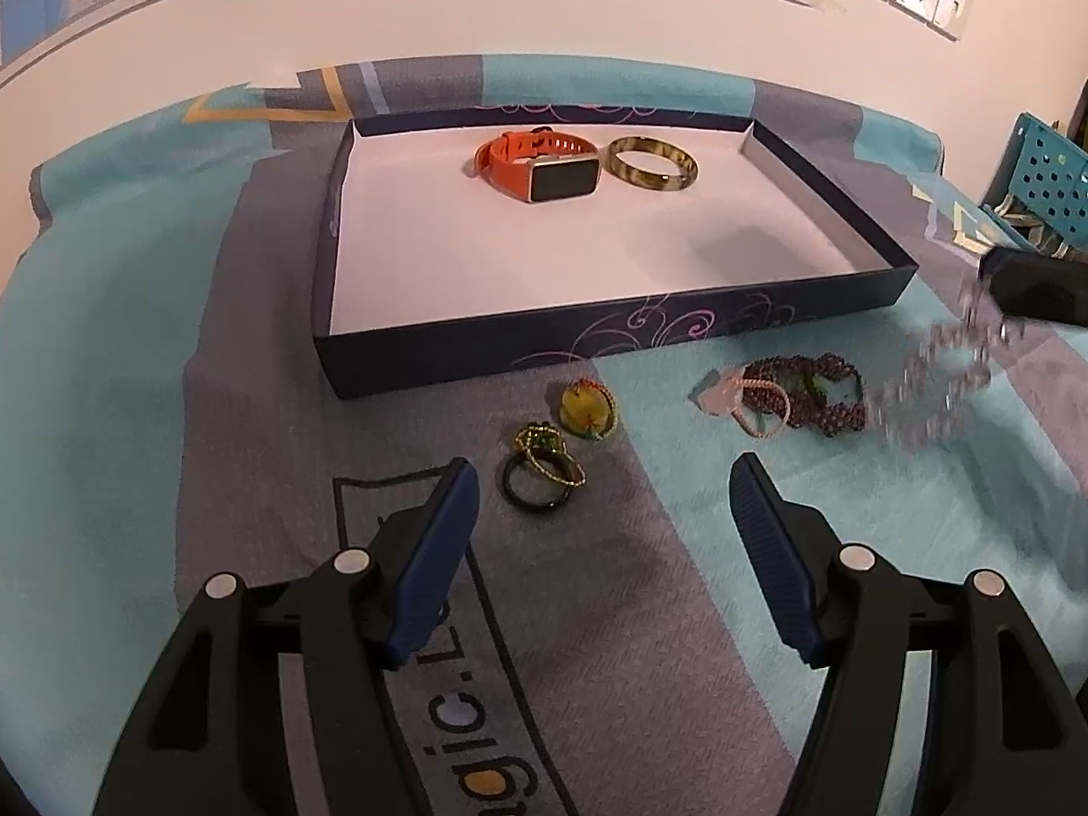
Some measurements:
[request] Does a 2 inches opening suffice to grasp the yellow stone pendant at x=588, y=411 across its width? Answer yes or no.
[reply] yes
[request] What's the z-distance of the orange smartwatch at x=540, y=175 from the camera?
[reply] The orange smartwatch at x=540, y=175 sits about 9.6 inches away.
